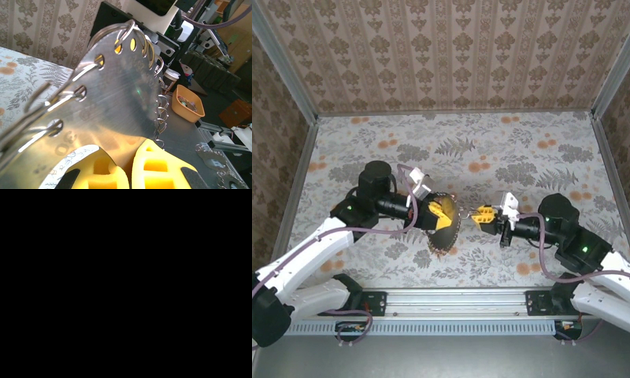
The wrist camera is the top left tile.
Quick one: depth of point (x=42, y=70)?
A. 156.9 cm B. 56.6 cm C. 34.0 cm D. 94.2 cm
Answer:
B. 56.6 cm
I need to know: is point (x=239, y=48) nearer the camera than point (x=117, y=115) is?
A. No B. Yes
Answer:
A. No
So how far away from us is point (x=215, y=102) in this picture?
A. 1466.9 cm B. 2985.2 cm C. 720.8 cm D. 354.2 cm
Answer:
D. 354.2 cm
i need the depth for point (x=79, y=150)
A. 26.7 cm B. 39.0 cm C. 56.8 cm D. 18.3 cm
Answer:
B. 39.0 cm
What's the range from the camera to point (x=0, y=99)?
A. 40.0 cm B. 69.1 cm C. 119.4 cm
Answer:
A. 40.0 cm
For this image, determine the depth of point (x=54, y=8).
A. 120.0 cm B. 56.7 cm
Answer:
B. 56.7 cm
